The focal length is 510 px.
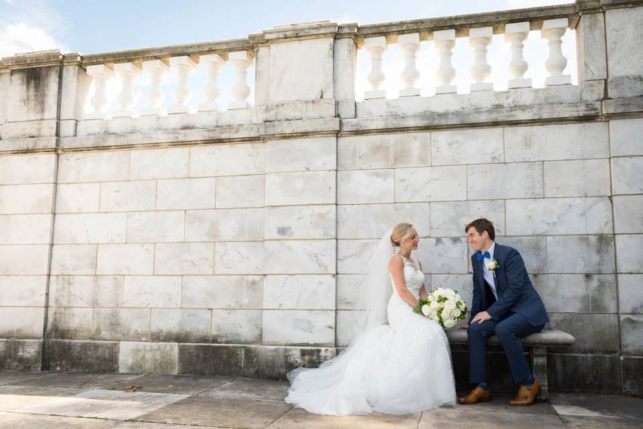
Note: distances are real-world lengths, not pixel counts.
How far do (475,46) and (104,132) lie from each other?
5.08m

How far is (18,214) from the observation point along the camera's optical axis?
281 inches

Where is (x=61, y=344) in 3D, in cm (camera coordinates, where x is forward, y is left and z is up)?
(679, 349, -175)

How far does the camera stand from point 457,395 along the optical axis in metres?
5.41

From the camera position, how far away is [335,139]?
20.6 ft

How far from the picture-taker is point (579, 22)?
5.93 meters

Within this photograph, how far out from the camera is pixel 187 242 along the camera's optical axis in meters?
6.67

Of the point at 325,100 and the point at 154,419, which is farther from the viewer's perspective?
the point at 325,100

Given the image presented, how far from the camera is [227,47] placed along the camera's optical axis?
22.2 feet

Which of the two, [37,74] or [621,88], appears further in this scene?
[37,74]

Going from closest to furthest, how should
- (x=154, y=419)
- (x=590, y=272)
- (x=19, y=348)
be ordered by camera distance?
1. (x=154, y=419)
2. (x=590, y=272)
3. (x=19, y=348)

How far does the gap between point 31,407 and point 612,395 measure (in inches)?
230

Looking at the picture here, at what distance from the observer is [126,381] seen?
6027 mm

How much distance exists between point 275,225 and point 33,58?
4.37 metres

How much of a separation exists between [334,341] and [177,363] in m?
2.07

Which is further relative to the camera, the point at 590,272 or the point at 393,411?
the point at 590,272

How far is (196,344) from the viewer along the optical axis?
6.43 metres

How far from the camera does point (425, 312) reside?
203 inches

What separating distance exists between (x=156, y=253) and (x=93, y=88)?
274cm

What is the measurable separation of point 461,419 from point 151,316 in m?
4.12

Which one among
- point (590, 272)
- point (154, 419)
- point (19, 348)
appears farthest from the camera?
point (19, 348)

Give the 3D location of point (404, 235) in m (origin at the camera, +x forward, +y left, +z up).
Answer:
(5.59, -0.92, -0.23)

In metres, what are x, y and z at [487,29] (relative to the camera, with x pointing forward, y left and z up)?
(6.09, -1.99, 2.22)
